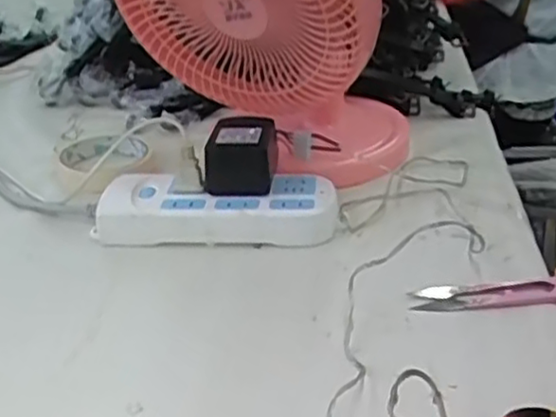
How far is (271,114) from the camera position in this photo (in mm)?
617

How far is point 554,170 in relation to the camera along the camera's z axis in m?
1.372

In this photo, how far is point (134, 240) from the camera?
0.532 m

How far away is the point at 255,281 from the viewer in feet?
1.659

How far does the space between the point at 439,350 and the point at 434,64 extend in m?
0.471

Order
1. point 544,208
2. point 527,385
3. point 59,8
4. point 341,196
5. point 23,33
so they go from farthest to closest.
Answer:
point 544,208
point 59,8
point 23,33
point 341,196
point 527,385

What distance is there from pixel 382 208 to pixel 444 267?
10.1 centimetres

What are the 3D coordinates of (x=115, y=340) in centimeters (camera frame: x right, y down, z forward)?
(-10.2, 8.2, 43.2)

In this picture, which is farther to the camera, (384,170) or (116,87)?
(116,87)

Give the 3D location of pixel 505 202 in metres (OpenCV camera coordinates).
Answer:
(0.186, -0.005, 0.561)

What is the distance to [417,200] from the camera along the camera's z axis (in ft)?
1.887

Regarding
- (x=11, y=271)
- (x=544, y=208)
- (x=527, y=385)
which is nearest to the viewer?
(x=527, y=385)

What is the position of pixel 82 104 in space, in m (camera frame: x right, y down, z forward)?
(-0.230, -0.122, 0.818)

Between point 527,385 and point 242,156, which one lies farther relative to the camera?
point 242,156

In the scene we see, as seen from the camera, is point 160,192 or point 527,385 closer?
point 527,385

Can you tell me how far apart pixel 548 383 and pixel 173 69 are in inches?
15.88

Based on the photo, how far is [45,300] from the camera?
0.480 m

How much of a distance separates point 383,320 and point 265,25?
0.832ft

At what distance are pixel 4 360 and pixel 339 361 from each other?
0.209 meters

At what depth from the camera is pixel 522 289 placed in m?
0.450

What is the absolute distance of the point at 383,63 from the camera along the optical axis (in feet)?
2.467

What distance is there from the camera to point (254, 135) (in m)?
0.536

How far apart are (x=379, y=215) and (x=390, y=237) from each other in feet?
0.088
